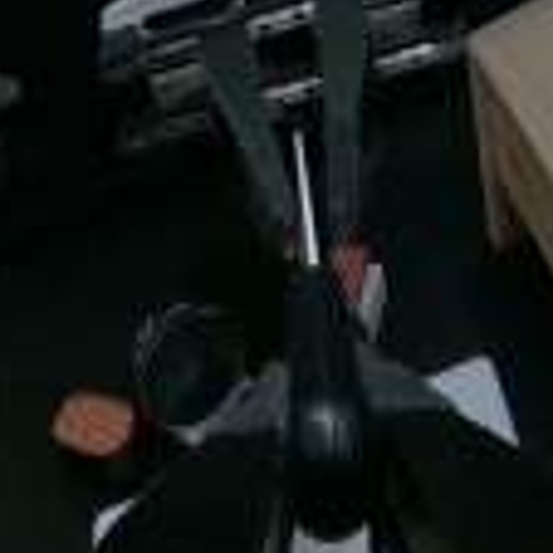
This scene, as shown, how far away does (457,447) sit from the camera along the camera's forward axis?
10.1 centimetres

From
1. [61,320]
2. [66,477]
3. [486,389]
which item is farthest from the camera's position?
[61,320]

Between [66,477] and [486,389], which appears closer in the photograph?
[486,389]

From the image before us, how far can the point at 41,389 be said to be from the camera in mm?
619

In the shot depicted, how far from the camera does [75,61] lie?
827mm

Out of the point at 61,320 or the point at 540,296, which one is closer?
the point at 540,296

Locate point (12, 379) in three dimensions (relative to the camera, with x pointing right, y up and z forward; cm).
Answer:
(-21.8, -6.4, 63.6)

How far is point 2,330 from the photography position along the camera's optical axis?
67.6 cm

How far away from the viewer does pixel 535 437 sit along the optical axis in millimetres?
459

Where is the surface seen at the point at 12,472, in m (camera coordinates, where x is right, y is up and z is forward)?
(-0.200, -0.111, 0.582)

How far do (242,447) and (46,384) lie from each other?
21.61 inches

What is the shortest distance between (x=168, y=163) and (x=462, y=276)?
0.29 m

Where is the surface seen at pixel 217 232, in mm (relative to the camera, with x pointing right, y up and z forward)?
(-49, 28, 653)

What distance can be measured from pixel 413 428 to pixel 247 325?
1.569 ft

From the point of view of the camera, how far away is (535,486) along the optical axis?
9.1cm

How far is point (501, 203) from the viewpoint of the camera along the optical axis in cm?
50.9

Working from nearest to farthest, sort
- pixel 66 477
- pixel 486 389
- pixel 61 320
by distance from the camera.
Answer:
pixel 486 389, pixel 66 477, pixel 61 320

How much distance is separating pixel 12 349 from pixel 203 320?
0.20m

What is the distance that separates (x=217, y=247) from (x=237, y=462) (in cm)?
54.4

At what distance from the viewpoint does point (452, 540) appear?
8.3cm

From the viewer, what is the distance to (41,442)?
587mm

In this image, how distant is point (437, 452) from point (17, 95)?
0.81 metres
